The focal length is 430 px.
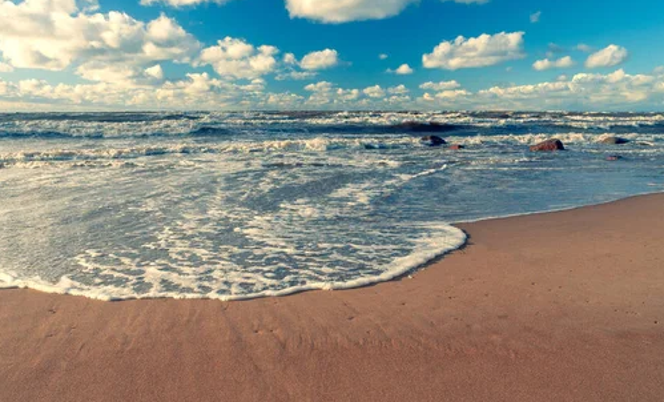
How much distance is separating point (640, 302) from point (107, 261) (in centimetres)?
605

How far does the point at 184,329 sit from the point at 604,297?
163 inches

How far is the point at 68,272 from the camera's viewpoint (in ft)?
16.6

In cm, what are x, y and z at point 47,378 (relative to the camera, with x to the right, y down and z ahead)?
(-211, 131, 312)

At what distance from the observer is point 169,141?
26.5 meters

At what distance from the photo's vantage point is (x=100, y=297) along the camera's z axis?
4384 mm

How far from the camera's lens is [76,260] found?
17.9 feet

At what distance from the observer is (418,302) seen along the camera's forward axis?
442 centimetres

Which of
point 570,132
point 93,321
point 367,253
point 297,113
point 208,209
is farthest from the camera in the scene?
point 297,113

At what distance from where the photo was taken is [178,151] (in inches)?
816

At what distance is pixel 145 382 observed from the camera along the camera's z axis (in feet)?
10.1

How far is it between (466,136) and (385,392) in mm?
32799

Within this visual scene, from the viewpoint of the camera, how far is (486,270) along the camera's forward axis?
5.38m

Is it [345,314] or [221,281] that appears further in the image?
[221,281]

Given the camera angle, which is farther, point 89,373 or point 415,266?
point 415,266

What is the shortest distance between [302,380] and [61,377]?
180 cm

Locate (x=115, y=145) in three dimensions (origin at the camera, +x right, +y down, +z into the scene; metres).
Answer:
(-12.01, -3.06, 23.00)

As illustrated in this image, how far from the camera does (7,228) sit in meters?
6.82

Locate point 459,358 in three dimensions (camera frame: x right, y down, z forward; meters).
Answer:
(0.99, 1.22, 3.43)

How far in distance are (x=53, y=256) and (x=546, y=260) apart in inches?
256

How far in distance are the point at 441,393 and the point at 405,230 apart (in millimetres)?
4185

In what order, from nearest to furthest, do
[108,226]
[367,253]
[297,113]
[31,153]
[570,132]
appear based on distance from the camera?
[367,253] → [108,226] → [31,153] → [570,132] → [297,113]

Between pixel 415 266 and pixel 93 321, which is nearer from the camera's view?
pixel 93 321
